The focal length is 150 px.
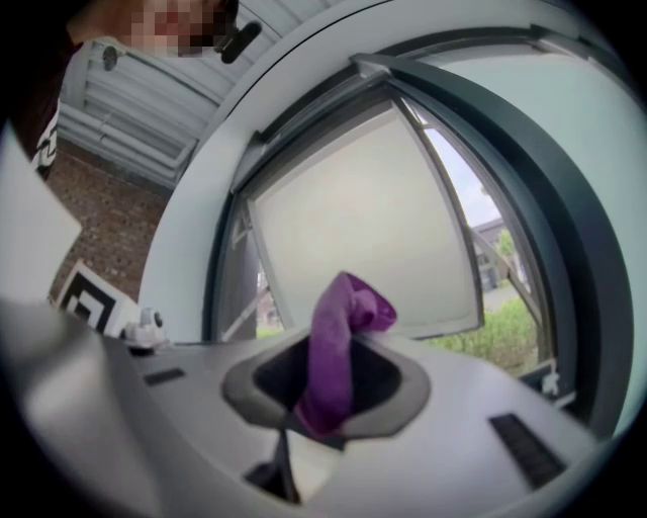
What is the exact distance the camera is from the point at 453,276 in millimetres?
345

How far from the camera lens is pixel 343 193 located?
1.606ft

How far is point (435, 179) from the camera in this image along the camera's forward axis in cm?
34.3

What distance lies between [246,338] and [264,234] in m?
0.478

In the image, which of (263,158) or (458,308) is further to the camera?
(263,158)

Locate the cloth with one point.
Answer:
(336, 349)

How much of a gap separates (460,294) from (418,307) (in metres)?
0.126

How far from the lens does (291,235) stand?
2.030 feet

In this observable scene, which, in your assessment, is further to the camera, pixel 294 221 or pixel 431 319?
pixel 294 221

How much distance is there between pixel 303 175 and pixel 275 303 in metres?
0.563

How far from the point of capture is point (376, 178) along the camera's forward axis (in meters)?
0.429

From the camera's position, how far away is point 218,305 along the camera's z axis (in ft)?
1.505

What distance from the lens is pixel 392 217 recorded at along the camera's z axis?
42.0 centimetres

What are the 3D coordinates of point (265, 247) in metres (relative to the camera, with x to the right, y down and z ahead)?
(-0.295, -0.041, 0.705)

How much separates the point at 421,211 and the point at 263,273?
68.4cm

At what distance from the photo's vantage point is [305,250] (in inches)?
23.23

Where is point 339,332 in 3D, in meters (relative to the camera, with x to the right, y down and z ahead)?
(0.007, 0.042, 0.079)

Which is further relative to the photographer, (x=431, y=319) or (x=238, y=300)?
(x=238, y=300)
